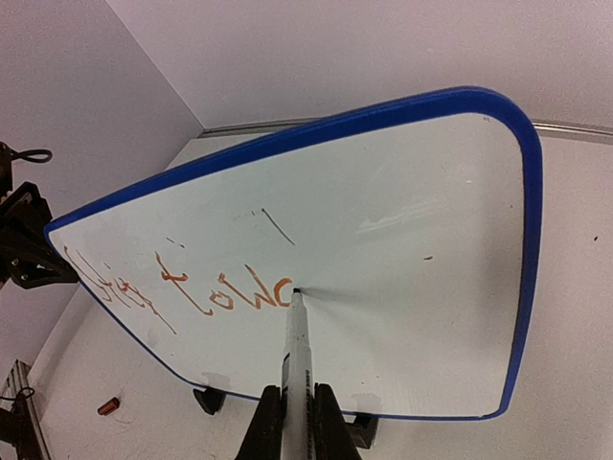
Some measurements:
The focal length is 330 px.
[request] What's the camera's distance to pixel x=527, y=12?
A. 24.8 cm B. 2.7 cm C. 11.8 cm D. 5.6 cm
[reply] A. 24.8 cm
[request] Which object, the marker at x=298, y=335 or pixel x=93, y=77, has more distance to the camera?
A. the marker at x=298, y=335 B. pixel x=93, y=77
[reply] B. pixel x=93, y=77
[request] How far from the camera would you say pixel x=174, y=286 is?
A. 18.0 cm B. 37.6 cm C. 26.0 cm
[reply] A. 18.0 cm
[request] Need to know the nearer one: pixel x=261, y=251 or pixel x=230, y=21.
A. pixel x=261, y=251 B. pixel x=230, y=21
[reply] A. pixel x=261, y=251
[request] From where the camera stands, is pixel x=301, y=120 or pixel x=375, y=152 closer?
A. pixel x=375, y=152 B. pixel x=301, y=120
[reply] A. pixel x=375, y=152
